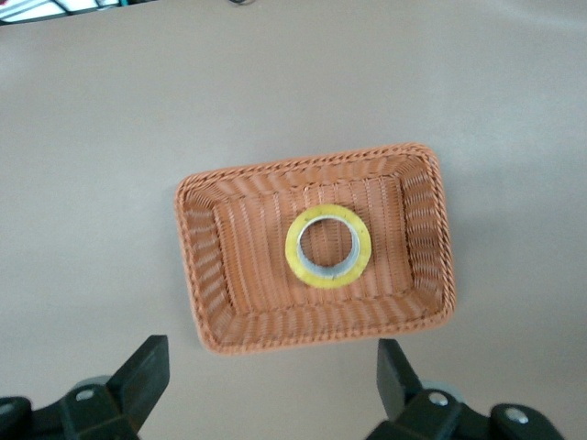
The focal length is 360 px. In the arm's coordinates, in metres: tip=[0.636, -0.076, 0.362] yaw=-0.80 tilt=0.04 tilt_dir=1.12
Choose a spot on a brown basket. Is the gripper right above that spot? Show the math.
Brown basket: pixel (251, 306)
Spot straight below the gripper: (292, 259)
Error right in the image ≈ -0.064 m
Error up in the image ≈ -0.077 m
Image right, in the arm's axes = (cos(yaw), sin(yaw)) = (cos(-0.80), sin(-0.80)) = (0.697, -0.717)
Image up, in the arm's axes = (-sin(yaw), cos(yaw)) = (0.717, 0.697)
Move = error right * image right + error up * image up = -0.064 * (0.697, -0.717) + (-0.077) * (0.717, 0.697) = (-0.100, -0.008) m
Goal = tip + move = (0.636, -0.076) + (-0.100, -0.008) = (0.536, -0.084) m
Length of the move = sqrt((-0.100)^2 + (-0.008)^2) = 0.100 m
Lined up (within 0.02 m)? 0.100 >= 0.02, so no
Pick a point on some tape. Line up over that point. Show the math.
Tape: pixel (325, 277)
Spot straight below the gripper: (292, 259)
Error right in the image ≈ 0.043 m
Error up in the image ≈ -0.025 m
Image right, in the arm's axes = (cos(yaw), sin(yaw)) = (cos(-0.80), sin(-0.80)) = (0.697, -0.717)
Image up, in the arm's axes = (-sin(yaw), cos(yaw)) = (0.717, 0.697)
Move = error right * image right + error up * image up = 0.043 * (0.697, -0.717) + (-0.025) * (0.717, 0.697) = (0.012, -0.048) m
Goal = tip + move = (0.636, -0.076) + (0.012, -0.048) = (0.648, -0.124) m
Length of the move = sqrt(0.012^2 + (-0.048)^2) = 0.049 m
Lined up to begin with (within 0.02 m)? 0.049 >= 0.02, so no
